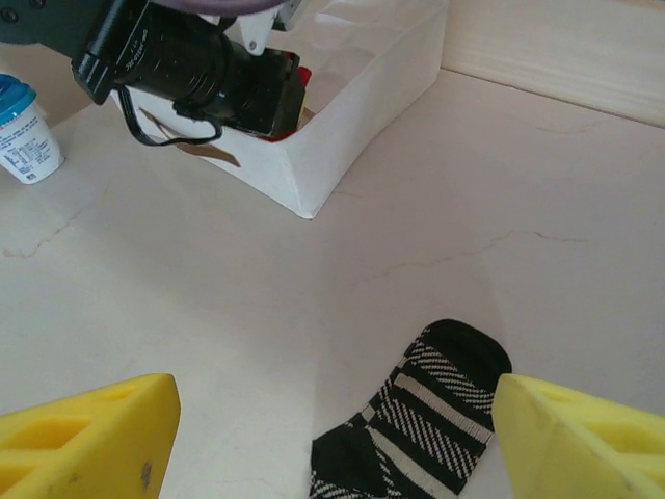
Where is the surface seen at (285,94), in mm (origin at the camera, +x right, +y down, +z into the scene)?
(-35, -119, 312)

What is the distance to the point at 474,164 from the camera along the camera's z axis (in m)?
0.473

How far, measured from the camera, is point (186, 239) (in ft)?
1.469

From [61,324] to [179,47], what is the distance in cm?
30.4

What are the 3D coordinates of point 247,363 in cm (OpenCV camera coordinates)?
(-7.2, 9.9, 35.5)

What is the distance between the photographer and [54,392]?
0.356 metres

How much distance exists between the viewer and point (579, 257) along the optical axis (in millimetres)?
384

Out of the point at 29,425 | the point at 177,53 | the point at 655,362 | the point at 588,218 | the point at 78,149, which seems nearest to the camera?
the point at 29,425

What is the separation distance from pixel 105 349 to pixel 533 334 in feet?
1.257

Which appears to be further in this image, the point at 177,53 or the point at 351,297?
the point at 351,297

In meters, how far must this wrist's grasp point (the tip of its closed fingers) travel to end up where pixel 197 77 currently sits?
0.238

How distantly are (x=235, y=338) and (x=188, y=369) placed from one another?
0.047 meters

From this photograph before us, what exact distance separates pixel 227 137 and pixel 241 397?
24.3cm

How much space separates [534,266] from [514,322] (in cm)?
6.6

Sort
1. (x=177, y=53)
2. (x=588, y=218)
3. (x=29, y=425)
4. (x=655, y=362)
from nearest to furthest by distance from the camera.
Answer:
(x=29, y=425) → (x=177, y=53) → (x=655, y=362) → (x=588, y=218)

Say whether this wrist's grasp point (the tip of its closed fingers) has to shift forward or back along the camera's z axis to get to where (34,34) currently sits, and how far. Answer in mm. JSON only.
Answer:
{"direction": "forward", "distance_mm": 98}

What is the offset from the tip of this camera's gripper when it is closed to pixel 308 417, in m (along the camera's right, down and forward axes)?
(-0.019, 0.099, 0.229)

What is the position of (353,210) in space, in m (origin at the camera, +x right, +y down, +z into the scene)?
(0.025, -0.043, 0.449)

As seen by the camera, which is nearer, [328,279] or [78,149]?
[328,279]

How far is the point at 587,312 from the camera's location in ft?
1.151

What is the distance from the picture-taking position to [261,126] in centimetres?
32.3

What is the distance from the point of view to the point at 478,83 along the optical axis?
568 mm

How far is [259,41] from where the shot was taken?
0.979 feet

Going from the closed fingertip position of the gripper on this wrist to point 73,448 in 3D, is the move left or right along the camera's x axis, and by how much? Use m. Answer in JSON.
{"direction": "left", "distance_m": 0.040}

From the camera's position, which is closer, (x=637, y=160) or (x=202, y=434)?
(x=202, y=434)

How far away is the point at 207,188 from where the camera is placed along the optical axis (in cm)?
49.3

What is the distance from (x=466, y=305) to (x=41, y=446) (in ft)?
1.124
